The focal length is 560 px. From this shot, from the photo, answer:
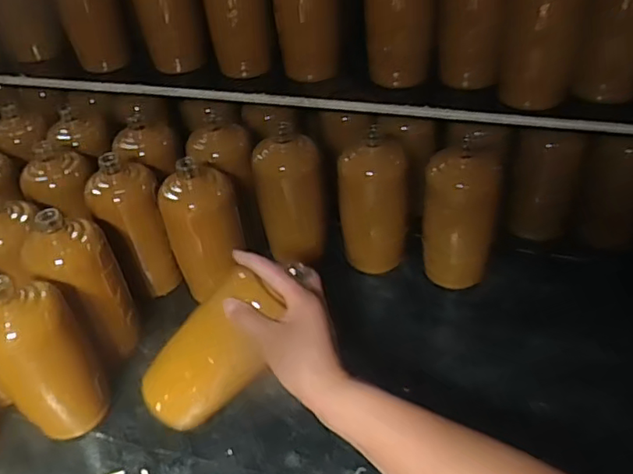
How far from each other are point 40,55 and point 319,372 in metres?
0.733

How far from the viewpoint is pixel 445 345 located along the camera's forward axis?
65.2 centimetres

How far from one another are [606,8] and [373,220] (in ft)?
1.122

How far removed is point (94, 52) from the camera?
81.7 centimetres

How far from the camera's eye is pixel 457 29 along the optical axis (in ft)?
2.216

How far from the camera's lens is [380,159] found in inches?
24.98

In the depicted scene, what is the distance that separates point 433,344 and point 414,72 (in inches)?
13.38

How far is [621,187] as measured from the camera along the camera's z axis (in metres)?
0.769

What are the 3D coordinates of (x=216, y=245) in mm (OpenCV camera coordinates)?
(-117, 10, 660)

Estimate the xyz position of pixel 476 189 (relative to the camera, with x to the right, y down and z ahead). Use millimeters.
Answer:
(177, -53, 620)

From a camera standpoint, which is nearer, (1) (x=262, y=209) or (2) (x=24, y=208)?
(2) (x=24, y=208)

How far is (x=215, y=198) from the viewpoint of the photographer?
2.053ft

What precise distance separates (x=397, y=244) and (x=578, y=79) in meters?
0.287

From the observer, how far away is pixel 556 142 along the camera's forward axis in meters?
0.711

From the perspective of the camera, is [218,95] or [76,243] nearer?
[76,243]

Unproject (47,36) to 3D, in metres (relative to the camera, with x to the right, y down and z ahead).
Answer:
(-0.417, -0.313, 0.875)

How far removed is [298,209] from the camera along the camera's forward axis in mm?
700

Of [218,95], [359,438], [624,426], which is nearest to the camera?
[359,438]

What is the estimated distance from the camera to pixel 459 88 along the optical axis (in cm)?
70.7

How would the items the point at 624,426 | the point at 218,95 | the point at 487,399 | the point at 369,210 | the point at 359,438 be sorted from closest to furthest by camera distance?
the point at 359,438 < the point at 624,426 < the point at 487,399 < the point at 369,210 < the point at 218,95

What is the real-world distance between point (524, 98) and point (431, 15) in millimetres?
150

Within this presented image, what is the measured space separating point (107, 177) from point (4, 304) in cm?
19.1

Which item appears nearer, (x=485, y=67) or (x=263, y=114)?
(x=485, y=67)
